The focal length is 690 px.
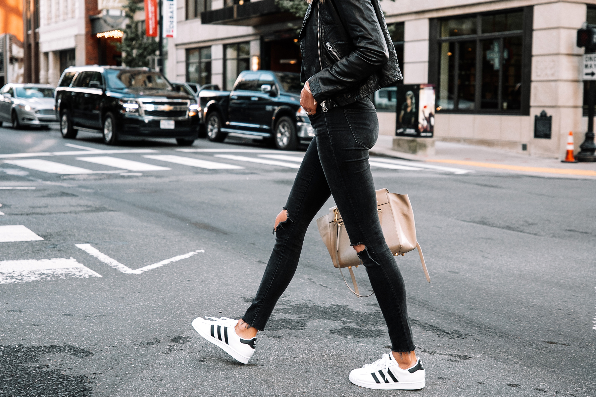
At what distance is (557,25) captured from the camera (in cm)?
1736

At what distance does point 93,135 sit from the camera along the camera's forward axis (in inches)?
821

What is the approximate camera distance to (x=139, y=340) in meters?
3.60

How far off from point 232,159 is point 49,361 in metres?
11.0

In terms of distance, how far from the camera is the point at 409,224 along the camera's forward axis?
325cm

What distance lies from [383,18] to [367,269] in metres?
1.11

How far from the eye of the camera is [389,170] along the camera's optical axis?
1299 centimetres

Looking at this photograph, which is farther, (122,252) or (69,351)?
(122,252)

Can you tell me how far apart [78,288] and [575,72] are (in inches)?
633

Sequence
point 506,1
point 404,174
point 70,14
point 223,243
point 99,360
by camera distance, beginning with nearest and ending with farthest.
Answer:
point 99,360 < point 223,243 < point 404,174 < point 506,1 < point 70,14

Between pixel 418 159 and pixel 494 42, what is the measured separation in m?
5.44

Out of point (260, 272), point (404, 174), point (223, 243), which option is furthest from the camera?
point (404, 174)

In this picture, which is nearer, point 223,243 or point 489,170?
point 223,243

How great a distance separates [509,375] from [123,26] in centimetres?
4101

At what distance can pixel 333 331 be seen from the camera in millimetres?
3822

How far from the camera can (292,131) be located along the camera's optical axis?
1695 centimetres

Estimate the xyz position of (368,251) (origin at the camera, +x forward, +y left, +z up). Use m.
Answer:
(3.04, -0.31, -0.24)

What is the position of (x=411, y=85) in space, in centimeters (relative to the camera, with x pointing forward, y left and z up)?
(1716, -283, 284)

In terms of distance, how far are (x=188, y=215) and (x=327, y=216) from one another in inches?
174

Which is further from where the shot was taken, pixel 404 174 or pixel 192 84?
pixel 192 84

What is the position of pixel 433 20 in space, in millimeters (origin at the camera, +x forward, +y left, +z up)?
(20969, -4160, 5447)

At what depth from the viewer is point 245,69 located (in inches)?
1226

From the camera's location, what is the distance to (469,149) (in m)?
19.1
